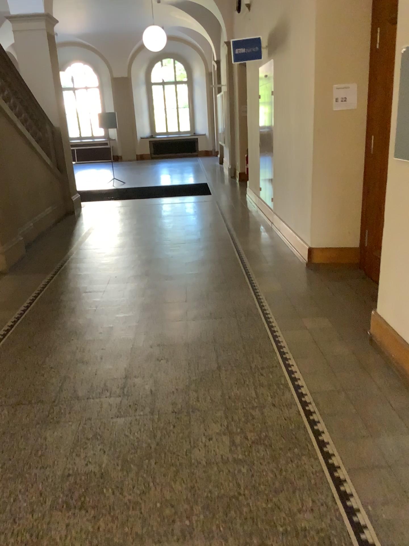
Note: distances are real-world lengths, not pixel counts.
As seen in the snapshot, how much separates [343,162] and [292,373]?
2404 mm

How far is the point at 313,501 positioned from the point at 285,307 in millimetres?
2036

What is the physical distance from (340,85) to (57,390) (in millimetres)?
3526

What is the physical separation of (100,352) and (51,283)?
1.72 metres

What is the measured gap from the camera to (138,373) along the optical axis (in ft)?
9.63

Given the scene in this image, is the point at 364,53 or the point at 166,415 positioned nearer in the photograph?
the point at 166,415

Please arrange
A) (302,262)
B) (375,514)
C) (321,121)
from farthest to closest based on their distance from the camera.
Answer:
(302,262) → (321,121) → (375,514)

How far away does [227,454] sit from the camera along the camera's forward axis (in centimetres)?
218

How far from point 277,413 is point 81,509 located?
1.09 meters

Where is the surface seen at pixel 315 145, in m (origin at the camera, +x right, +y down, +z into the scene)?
(1.08, -1.17, 4.37)

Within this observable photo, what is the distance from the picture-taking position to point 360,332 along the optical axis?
3.29 meters

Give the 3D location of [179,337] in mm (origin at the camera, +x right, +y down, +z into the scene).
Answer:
(-185, 525, 3402)

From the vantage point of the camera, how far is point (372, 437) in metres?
2.23

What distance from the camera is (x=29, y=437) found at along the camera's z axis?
7.79 feet

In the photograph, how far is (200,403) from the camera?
2.59 metres

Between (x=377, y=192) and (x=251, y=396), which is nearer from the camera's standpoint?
(x=251, y=396)

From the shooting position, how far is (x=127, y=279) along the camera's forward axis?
4641 mm

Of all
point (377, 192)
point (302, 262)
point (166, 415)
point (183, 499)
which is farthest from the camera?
point (302, 262)

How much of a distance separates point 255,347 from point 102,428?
48.3 inches

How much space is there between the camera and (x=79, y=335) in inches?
138

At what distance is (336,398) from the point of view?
2545 millimetres

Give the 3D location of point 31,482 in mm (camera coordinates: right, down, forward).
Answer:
(-788, 985, 2080)

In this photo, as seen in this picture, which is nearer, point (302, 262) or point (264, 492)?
point (264, 492)
